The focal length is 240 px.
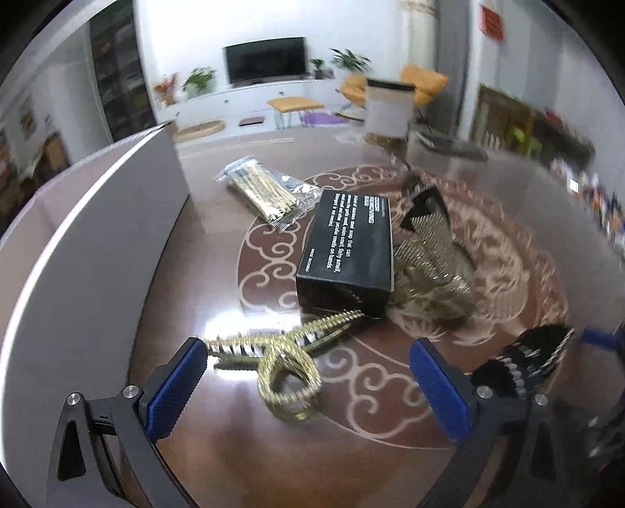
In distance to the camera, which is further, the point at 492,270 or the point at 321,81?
the point at 321,81

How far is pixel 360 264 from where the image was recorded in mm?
151

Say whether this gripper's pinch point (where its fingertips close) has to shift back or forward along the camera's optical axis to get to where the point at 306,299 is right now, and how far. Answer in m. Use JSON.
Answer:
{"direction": "forward", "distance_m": 0.033}

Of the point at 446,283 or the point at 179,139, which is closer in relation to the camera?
the point at 446,283

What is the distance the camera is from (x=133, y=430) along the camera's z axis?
0.044 m

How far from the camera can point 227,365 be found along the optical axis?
0.479ft

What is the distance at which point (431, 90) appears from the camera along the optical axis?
4.729ft

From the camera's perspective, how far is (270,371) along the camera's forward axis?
0.125 meters

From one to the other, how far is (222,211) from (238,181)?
0.040 m

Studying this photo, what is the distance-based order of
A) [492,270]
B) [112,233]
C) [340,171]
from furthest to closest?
[340,171]
[492,270]
[112,233]

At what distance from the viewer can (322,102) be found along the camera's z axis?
2237mm

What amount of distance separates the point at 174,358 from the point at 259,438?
74mm

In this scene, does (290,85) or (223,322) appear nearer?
(223,322)

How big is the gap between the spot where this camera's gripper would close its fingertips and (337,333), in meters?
0.033

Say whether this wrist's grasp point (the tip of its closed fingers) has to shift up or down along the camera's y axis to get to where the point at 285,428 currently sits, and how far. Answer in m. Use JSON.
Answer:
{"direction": "down", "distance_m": 0.059}

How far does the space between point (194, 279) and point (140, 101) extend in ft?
10.855

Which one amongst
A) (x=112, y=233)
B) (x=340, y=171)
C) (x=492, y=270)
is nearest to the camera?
(x=112, y=233)

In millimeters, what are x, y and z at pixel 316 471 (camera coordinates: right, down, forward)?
(6, 115, 102)

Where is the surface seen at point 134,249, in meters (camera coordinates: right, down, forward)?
(-0.147, -0.017, 0.166)

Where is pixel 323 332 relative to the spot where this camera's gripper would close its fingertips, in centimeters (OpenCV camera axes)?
(1.1, 0.5, 2.1)

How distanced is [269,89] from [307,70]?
49.1cm

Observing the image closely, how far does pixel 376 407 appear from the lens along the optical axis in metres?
0.126

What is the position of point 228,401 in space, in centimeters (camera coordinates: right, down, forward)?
(-5.0, 8.3, 13.0)

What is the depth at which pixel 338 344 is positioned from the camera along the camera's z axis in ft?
0.508

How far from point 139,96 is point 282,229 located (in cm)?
331.3

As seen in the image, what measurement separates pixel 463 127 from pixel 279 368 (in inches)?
111.04

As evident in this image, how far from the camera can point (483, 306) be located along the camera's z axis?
0.539 ft
